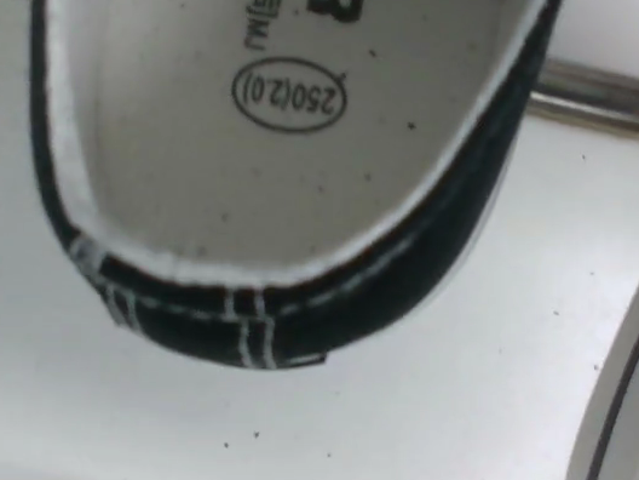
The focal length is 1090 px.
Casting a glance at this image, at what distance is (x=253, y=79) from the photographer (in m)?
0.16

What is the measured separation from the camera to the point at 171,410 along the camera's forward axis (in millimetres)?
252

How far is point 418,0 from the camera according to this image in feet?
0.52

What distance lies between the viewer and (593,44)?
0.25m

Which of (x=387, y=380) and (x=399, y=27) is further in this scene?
(x=387, y=380)

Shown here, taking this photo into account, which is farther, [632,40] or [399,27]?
[632,40]

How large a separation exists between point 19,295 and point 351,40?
0.13 metres

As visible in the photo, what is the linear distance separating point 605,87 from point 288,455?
0.366 ft

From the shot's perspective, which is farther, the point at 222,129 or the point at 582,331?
the point at 582,331

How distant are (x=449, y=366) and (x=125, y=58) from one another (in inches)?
4.86

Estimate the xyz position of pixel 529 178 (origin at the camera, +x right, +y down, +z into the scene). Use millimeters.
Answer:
(49, -14, 253)

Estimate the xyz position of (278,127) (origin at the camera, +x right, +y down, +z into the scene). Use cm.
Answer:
(-0.6, -1.6, 15.7)

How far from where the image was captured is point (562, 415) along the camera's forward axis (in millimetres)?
251

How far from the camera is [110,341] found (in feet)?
0.83

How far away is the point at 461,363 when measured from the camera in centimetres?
25.2

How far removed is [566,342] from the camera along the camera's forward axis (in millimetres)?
252

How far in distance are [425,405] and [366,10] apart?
11.8 centimetres

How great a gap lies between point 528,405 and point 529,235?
3.9cm

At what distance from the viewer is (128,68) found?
0.517 ft

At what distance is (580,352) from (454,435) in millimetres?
34

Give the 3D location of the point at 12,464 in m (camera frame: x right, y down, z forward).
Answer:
(-0.070, 0.051, 0.252)
